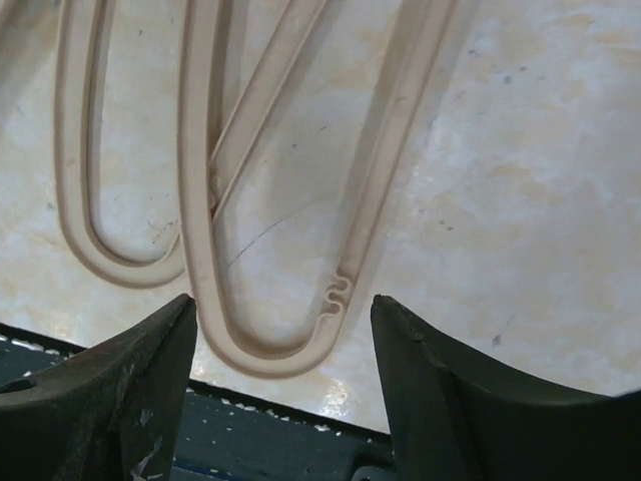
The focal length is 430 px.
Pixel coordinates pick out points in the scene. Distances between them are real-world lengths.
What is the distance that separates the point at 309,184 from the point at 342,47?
0.067 m

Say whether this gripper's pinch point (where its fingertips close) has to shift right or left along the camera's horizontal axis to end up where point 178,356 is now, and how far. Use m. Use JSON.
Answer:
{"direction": "left", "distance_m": 0.029}

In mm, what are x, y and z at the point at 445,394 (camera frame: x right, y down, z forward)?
(23, 29, 82)

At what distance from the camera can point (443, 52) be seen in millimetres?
202

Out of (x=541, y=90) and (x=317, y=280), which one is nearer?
(x=541, y=90)

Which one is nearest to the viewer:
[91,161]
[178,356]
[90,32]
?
[178,356]

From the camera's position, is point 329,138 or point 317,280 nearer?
point 329,138

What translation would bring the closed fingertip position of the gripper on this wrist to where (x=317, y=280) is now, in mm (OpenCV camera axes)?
(10, 0, 93)

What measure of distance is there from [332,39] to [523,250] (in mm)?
145

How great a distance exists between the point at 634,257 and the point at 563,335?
0.055 meters

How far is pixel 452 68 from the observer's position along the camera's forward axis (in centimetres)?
20.5

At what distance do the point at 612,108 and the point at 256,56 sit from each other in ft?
0.557

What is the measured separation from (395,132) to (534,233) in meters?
0.091

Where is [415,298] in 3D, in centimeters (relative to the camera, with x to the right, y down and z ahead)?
(5.2, 3.2, 24.5)

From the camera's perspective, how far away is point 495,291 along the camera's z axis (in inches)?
9.54

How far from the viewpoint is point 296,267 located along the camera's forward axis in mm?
239

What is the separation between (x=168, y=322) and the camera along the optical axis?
4.42 inches

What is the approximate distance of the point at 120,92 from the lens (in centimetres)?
21.0

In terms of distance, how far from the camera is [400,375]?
0.371 feet

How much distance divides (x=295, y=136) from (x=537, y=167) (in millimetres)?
121

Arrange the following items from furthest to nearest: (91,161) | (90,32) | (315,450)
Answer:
1. (315,450)
2. (91,161)
3. (90,32)

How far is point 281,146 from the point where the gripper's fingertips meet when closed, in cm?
9.8

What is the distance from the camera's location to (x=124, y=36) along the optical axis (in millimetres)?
201

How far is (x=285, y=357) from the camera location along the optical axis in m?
0.255

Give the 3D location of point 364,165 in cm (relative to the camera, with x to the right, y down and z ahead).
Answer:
(2.2, -3.8, 22.0)

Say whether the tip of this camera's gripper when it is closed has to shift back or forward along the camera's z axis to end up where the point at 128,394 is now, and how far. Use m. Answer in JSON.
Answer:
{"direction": "back", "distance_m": 0.065}

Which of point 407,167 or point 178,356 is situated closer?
point 178,356
